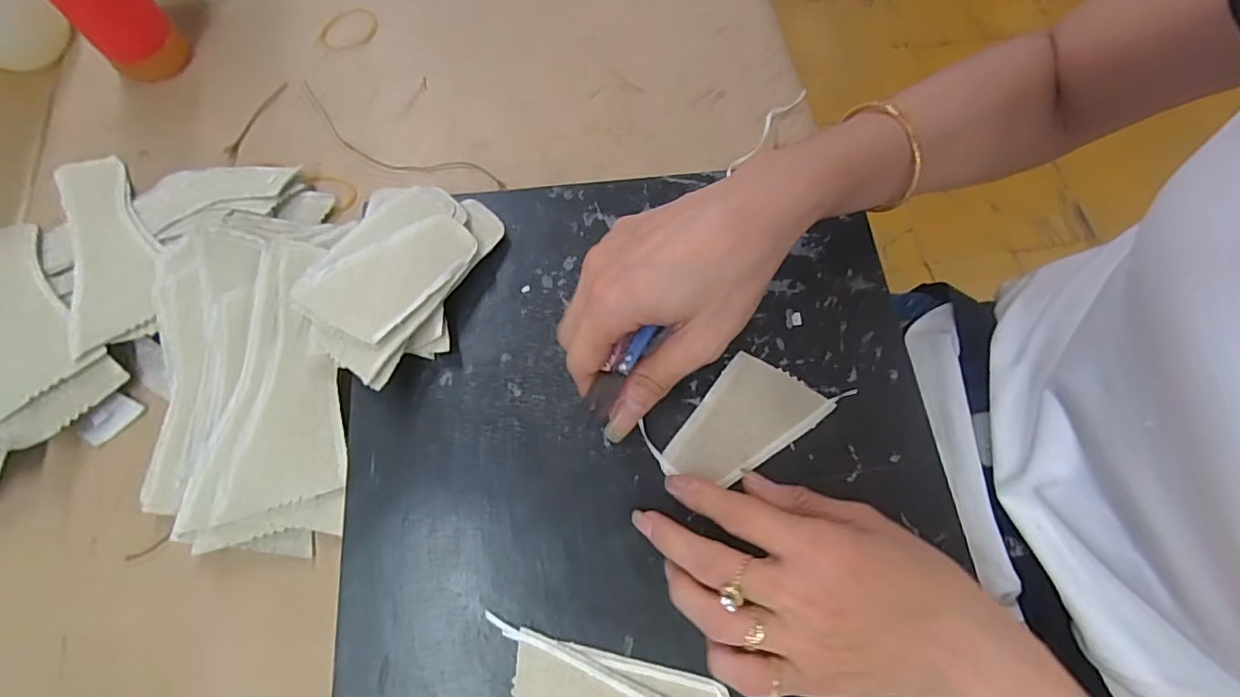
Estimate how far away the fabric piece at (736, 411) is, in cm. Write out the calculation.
Edge pixels: (646, 442), (851, 392)
Actual span ≈ 11.1 cm
Apparent span = √((851 − 646)² + (442 − 392)²) = 211 px
Focal length ≈ 560 px
Distance = focal length × actual span ÷ apparent span = 560 × 11.1 ÷ 211 = 29.5 cm
